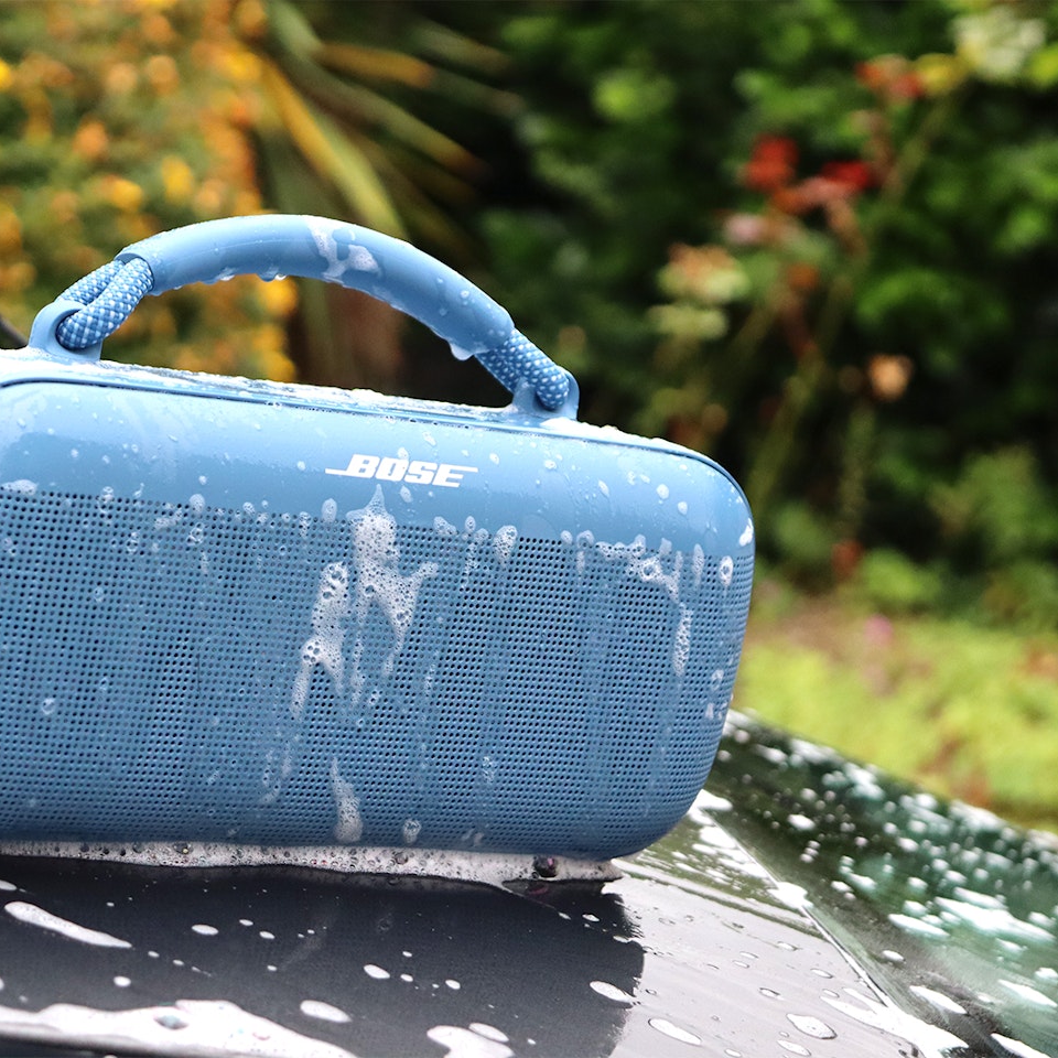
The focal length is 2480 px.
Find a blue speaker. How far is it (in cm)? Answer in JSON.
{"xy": [259, 589], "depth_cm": 61.7}
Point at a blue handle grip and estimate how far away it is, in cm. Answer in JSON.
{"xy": [315, 262], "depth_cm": 67.6}
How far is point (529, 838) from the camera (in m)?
0.673
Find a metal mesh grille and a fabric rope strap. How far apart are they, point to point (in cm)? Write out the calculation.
Metal mesh grille: at (301, 672), depth ≈ 62.6 cm
Fabric rope strap: at (137, 281), depth ≈ 65.0 cm
Offset in the image plane ≈ 11.0 cm
Depth offset = 65.0 - 62.6 = 2.4 cm
Straight-line distance = sqrt(offset in the image plane^2 + depth offset^2) = sqrt(11.0^2 + 2.4^2) = 11.3 cm
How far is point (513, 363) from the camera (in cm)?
69.4
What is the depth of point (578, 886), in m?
0.680
